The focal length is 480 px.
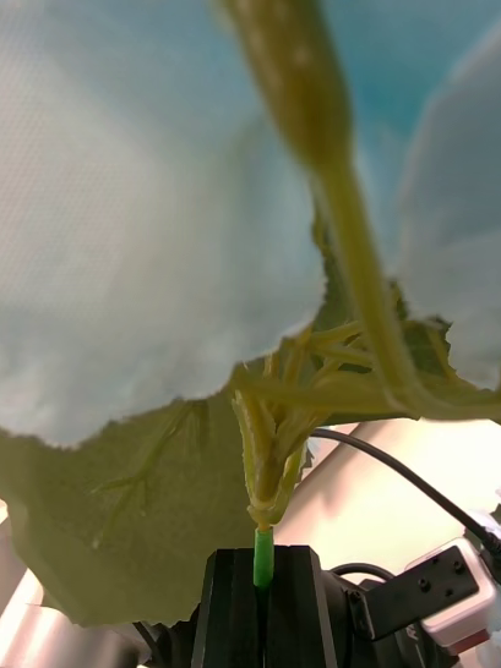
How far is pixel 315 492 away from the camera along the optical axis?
59.3cm

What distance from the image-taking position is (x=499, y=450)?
432 millimetres

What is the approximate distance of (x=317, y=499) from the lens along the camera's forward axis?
0.58m

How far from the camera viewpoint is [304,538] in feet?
1.80

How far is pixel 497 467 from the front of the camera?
42.1cm

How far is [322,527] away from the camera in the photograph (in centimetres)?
53.8
